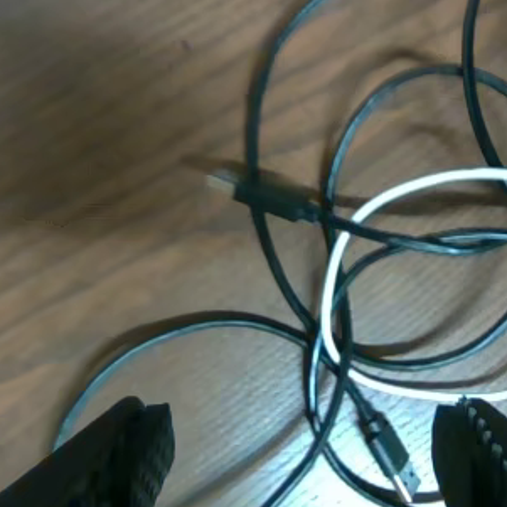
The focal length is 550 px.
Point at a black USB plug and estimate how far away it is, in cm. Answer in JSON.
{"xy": [381, 438], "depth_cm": 22.6}
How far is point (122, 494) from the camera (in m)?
0.084
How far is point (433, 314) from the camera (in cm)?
23.8
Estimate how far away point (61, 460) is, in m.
0.070
